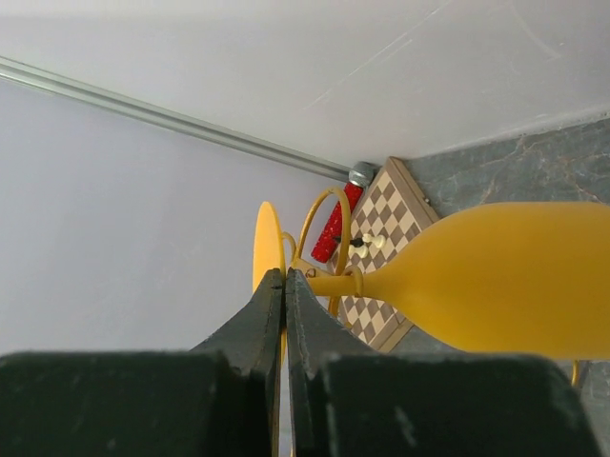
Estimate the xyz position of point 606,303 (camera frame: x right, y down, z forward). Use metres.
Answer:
(0.120, 0.030, 0.167)

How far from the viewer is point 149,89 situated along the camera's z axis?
696 millimetres

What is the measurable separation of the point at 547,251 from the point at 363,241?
0.569m

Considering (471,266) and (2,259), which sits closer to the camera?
(471,266)

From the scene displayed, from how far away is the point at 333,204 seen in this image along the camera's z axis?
94.3 centimetres

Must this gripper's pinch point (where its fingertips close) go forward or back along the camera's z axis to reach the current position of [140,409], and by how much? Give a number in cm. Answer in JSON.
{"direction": "back", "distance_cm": 11.8}

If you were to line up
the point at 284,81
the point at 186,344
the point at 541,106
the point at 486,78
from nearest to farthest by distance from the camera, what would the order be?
1. the point at 486,78
2. the point at 541,106
3. the point at 284,81
4. the point at 186,344

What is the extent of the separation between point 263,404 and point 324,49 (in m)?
0.475

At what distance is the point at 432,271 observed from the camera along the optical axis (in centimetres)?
17.6

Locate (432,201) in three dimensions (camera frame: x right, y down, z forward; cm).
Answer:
(20.7, -4.4, 68.1)

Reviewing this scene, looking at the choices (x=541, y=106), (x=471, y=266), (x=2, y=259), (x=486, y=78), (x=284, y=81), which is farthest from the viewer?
(x=2, y=259)

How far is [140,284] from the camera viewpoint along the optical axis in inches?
30.89

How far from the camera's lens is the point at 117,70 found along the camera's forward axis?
0.648 meters

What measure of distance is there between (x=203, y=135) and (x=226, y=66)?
11.07 inches

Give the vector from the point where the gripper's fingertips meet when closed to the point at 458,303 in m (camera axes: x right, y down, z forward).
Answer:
(0.070, 0.013, 0.022)

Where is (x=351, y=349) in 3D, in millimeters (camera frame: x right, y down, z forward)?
(9, 23, 77)

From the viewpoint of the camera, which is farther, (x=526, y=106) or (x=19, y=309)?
(x=19, y=309)

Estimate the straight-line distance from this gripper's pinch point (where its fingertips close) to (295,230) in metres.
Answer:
0.760

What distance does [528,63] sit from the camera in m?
0.412

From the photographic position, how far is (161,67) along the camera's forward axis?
59.8 cm

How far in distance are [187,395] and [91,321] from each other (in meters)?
0.833

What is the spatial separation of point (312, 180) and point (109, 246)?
442mm

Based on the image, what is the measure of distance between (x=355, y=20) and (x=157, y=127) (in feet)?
1.711

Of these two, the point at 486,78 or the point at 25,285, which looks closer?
the point at 486,78

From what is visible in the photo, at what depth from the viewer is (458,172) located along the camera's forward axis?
2.105 ft

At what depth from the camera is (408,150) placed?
0.734 m

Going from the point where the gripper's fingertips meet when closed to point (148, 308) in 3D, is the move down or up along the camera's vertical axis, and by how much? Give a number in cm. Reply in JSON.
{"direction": "down", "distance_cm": 14.0}
